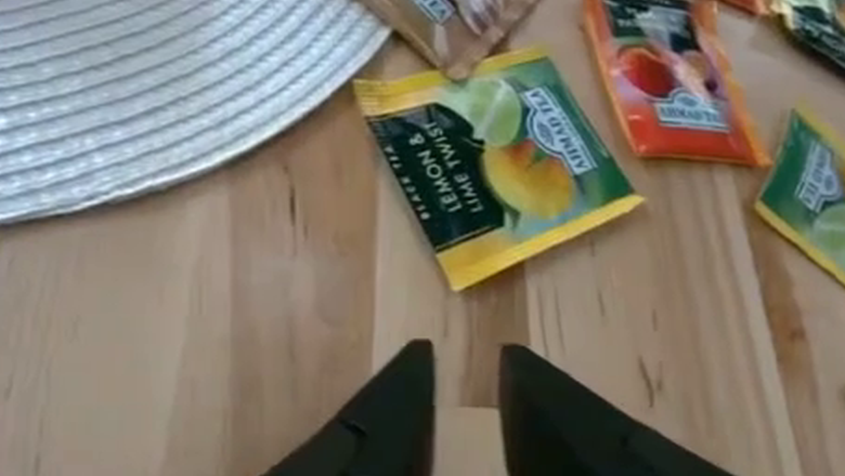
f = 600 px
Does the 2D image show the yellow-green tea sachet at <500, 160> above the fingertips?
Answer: Yes.
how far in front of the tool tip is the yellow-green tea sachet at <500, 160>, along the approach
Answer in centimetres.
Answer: Still 8.4 centimetres.
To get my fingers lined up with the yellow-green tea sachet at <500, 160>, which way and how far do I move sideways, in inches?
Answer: I'd say 0.5 inches right.
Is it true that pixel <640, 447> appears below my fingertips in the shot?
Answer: Yes.
